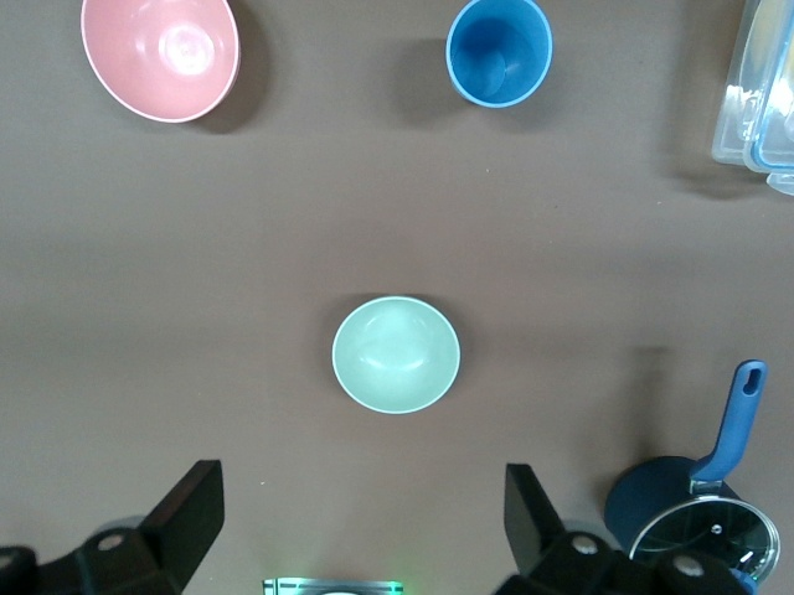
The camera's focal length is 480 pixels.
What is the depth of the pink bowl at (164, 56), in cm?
42.5
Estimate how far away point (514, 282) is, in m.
0.545
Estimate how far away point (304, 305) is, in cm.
55.2
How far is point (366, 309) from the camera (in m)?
0.539
